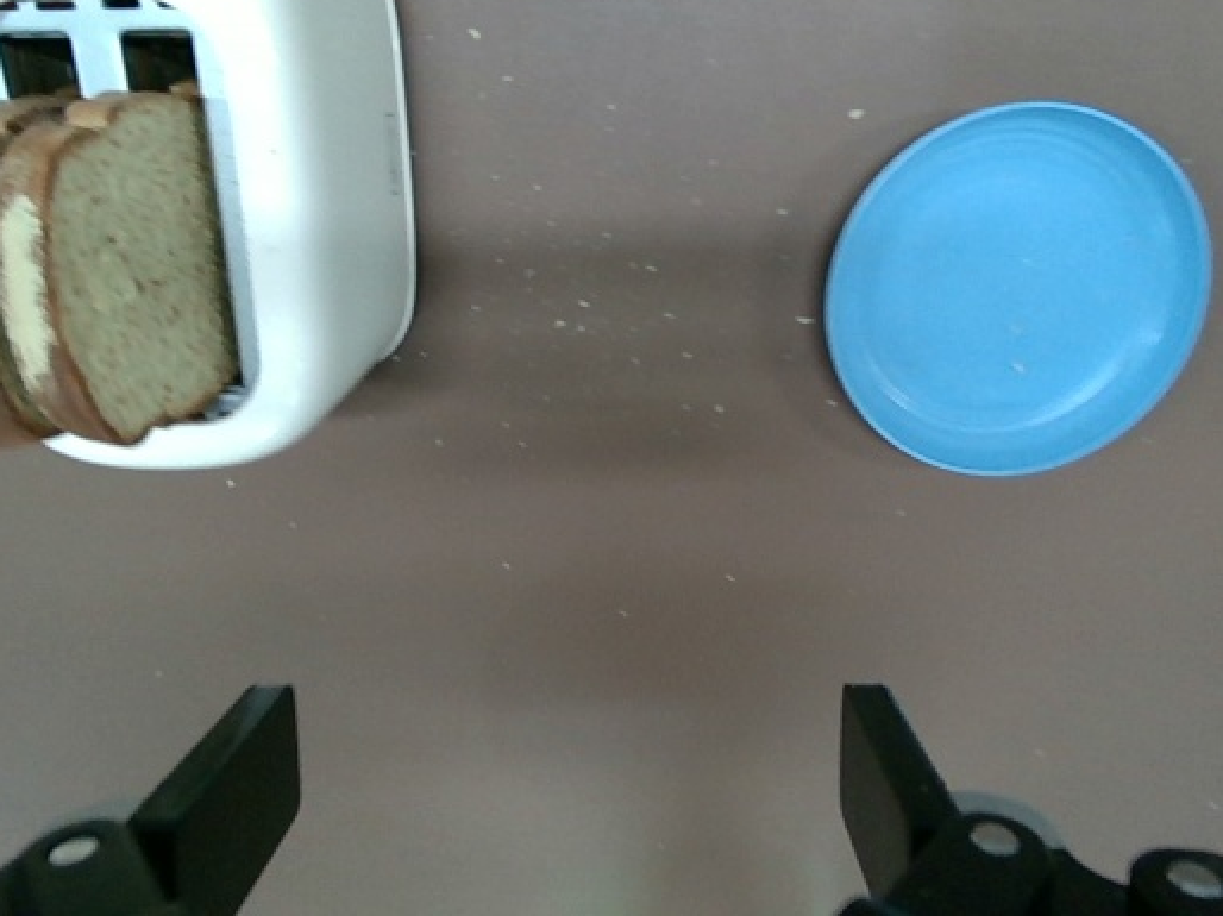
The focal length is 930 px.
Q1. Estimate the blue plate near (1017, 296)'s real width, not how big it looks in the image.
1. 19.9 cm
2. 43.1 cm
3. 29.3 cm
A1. 1

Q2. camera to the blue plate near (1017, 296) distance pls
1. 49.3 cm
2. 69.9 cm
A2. 1

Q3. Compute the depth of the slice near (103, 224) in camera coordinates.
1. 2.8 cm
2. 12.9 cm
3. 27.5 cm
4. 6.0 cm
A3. 3

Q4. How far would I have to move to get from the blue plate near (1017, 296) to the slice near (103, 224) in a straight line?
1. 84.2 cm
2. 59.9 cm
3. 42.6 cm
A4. 3

